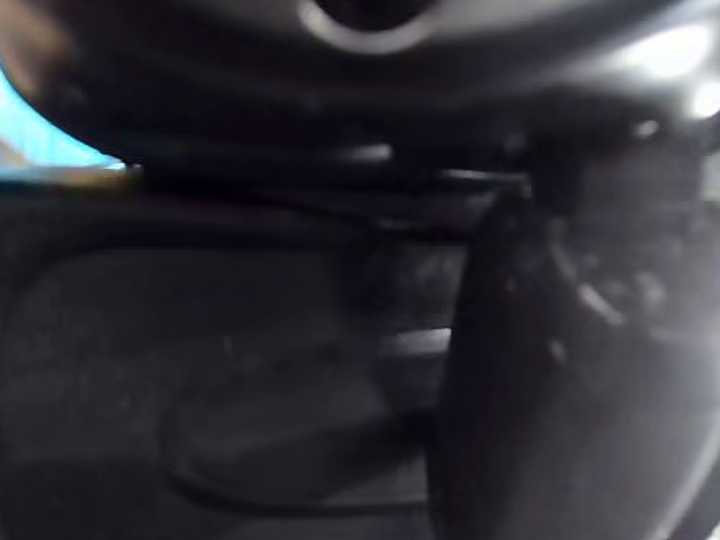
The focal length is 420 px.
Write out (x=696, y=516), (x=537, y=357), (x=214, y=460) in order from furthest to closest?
(x=696, y=516)
(x=214, y=460)
(x=537, y=357)

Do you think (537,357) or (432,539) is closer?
(537,357)

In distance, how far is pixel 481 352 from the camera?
6.1cm

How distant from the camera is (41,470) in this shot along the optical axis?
66mm

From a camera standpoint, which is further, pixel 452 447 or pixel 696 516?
pixel 696 516

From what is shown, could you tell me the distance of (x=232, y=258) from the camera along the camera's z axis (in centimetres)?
6.9

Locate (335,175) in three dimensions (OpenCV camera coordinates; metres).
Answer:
(-0.004, -0.014, 0.061)

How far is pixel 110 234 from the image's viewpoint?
0.210 feet

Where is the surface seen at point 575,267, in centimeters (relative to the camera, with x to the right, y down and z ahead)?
(2.5, 0.0, 4.8)

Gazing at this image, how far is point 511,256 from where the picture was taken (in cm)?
5.2

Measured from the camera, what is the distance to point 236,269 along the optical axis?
70 mm

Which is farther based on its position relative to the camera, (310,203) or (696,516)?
(696,516)

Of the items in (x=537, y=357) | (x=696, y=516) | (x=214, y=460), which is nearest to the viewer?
(x=537, y=357)

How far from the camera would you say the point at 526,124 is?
51mm

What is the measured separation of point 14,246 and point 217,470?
4.7 centimetres

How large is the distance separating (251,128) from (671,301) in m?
0.053

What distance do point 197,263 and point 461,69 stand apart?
4.7cm

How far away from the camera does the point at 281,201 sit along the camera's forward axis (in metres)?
0.068

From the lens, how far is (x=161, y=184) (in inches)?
2.54

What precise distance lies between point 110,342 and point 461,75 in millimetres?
63

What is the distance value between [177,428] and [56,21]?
2.32 inches

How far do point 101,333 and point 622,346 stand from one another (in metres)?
0.072

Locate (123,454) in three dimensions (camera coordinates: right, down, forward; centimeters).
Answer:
(-3.9, 3.1, 6.9)
